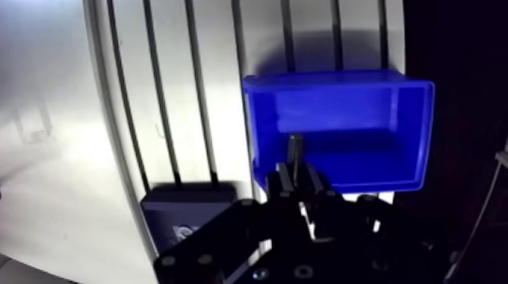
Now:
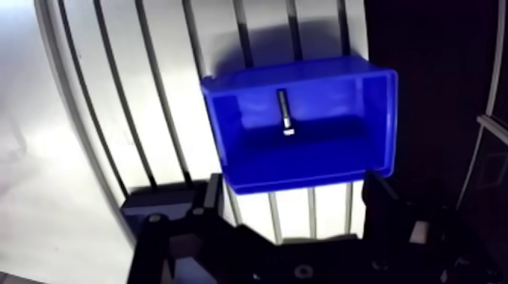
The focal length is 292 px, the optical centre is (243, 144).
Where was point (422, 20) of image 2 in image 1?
[449, 52]
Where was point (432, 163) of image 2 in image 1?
[446, 197]
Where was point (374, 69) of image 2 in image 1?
[413, 80]
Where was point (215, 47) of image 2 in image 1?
[260, 48]
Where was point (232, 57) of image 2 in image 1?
[275, 60]
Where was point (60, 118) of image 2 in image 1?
[91, 104]
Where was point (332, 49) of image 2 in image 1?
[372, 62]
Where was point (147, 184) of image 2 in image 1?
[171, 181]
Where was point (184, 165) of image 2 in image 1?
[212, 165]
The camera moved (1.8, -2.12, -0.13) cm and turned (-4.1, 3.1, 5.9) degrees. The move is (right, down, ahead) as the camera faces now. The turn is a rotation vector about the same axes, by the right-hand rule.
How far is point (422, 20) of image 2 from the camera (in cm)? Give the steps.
Same point in image 1: (449, 52)
Lens distortion: too large to triangulate
Estimated depth ≈ 101.0 cm
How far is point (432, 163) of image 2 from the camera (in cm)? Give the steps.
Same point in image 1: (446, 197)
Lens distortion: too large to triangulate
Estimated depth ≈ 136.2 cm
